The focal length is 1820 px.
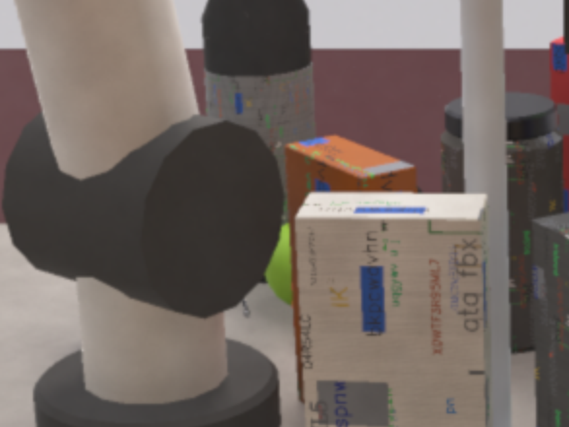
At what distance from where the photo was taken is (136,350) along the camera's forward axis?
3.262 feet

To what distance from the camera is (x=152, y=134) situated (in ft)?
3.133

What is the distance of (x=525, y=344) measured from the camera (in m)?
1.133

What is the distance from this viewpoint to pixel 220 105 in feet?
4.132

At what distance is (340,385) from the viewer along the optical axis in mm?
897

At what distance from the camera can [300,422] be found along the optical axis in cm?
105.7

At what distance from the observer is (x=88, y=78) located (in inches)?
36.83

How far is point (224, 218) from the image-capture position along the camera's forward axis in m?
0.977
